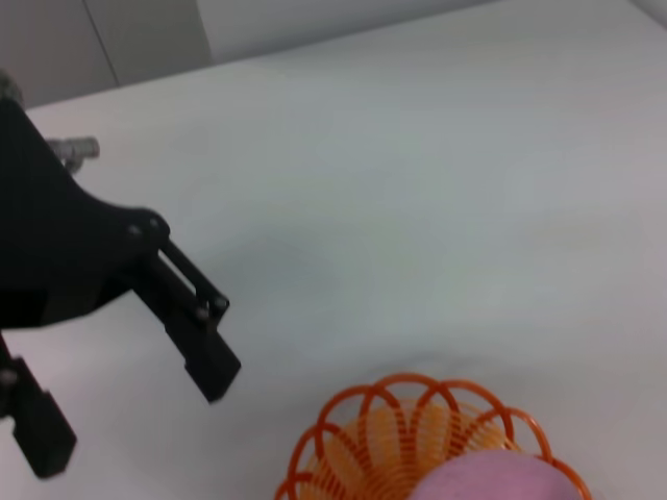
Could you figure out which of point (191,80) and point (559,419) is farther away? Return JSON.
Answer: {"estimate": "point (191,80)"}
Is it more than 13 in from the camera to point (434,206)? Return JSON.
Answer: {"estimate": true}
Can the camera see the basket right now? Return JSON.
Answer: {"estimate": true}
